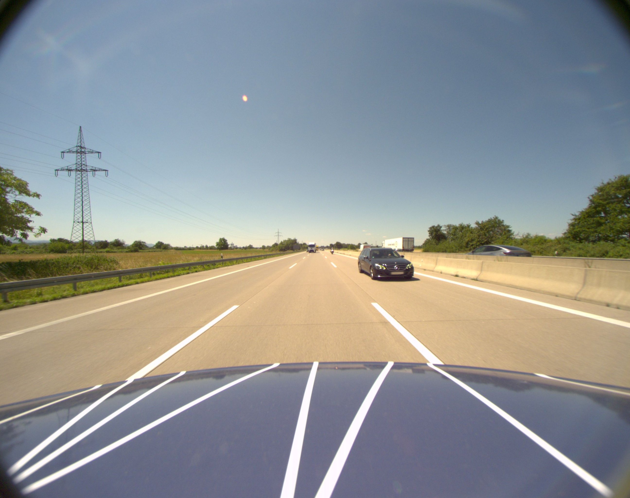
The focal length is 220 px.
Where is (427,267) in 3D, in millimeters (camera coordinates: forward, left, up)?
(13574, -6832, -979)

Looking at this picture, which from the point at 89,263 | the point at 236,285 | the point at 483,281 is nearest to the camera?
the point at 483,281

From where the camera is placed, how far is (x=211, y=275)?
15.1 meters

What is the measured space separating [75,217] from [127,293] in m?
76.1

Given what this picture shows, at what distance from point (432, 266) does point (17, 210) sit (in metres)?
28.0

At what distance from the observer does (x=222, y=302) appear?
7198 millimetres

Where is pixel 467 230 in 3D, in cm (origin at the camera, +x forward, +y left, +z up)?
(5688, -3879, 545)

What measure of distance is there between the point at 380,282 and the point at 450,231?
197 feet

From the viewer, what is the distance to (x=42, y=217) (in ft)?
54.1

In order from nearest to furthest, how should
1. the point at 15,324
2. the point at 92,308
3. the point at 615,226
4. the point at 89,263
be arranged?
the point at 15,324
the point at 92,308
the point at 89,263
the point at 615,226

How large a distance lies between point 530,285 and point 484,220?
56.1m

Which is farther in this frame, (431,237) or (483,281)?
(431,237)

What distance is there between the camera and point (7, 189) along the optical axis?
46.1ft

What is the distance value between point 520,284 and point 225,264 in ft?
85.1

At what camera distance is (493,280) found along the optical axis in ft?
27.7

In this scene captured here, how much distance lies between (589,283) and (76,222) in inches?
3523

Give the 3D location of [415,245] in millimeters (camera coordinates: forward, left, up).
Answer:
(47929, -21543, 1235)

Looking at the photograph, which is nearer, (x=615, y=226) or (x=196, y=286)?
(x=196, y=286)

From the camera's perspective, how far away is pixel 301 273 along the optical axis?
1443 centimetres

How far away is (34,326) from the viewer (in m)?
5.31

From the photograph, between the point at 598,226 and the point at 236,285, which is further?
the point at 598,226

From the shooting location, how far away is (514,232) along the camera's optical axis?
40.1 metres

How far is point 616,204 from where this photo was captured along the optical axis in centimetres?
2702
